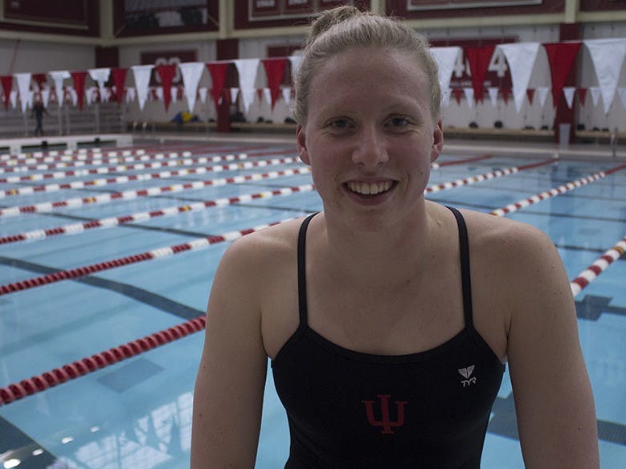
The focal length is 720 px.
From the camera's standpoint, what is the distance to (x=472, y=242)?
115 centimetres

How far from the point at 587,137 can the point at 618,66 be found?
8.70 m

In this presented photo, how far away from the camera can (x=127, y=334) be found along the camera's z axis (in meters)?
3.58

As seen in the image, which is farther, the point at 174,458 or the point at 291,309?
the point at 174,458

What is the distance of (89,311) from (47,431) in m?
1.52

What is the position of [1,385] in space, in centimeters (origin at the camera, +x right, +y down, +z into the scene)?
(-129, 63, 291)

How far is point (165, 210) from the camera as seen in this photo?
7183 mm

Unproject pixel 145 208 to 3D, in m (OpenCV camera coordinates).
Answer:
(-1.79, -0.28, 7.61)

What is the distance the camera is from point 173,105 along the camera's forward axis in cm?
2301

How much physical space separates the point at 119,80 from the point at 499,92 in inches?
354

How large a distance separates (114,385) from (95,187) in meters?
6.70

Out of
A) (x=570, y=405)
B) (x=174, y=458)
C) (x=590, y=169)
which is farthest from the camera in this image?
(x=590, y=169)

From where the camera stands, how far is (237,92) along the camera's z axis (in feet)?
69.9

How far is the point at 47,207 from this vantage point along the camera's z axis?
23.6ft

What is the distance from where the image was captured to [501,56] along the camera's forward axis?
1660 centimetres

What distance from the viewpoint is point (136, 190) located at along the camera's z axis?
8.89m

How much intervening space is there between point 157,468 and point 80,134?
62.3ft

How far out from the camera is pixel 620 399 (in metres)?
2.92

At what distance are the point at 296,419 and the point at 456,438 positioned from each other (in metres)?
0.26

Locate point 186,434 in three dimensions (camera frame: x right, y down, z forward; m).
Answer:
(-0.46, 0.73, 2.57)

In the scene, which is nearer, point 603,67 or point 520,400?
point 520,400

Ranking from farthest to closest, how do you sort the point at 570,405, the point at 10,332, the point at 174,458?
the point at 10,332 → the point at 174,458 → the point at 570,405

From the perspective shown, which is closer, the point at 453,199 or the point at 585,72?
the point at 453,199
